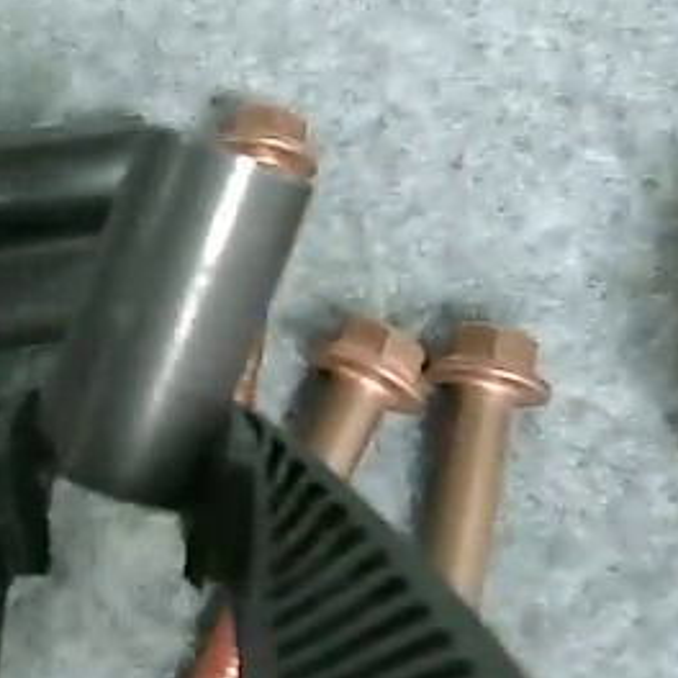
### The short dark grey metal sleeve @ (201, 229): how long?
~38 millimetres

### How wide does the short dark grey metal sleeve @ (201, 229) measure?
~18 millimetres

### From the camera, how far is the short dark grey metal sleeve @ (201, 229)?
~120 millimetres

